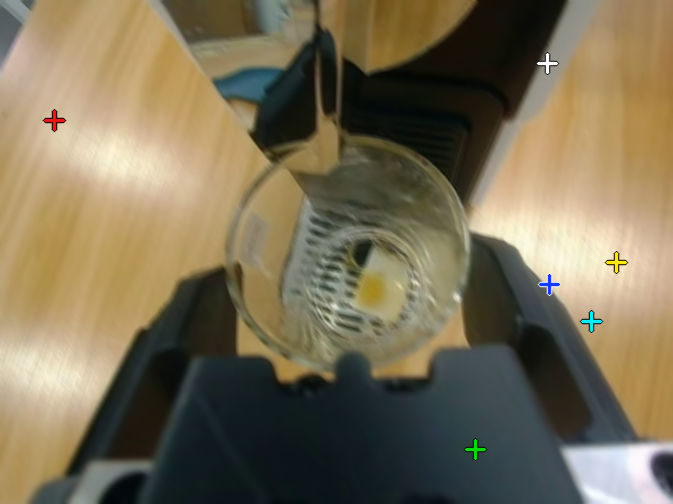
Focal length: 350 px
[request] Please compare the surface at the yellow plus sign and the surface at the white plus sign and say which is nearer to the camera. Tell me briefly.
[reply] The surface at the white plus sign, I think.
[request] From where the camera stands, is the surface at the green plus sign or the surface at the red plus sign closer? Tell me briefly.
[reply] Looks like the surface at the green plus sign.
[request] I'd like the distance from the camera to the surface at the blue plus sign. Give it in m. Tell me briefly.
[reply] 0.191 m or so.
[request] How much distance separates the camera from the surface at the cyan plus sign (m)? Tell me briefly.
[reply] 0.182 m or so.
